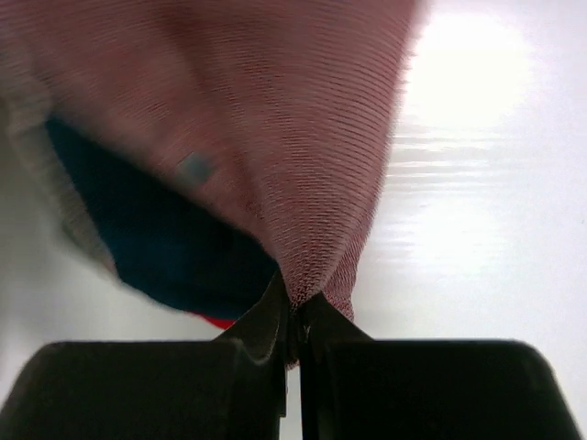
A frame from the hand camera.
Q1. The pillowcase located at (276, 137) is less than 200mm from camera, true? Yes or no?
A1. Yes.

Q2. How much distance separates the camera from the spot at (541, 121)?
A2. Roughly 155mm.

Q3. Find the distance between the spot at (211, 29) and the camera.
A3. Roughly 135mm.

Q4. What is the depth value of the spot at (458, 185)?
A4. Roughly 168mm.

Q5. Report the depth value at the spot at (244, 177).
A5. Roughly 140mm.

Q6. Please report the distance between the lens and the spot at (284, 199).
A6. Roughly 132mm.

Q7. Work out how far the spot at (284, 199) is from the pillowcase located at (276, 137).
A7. Roughly 24mm.

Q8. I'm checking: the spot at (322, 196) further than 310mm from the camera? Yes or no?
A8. No.

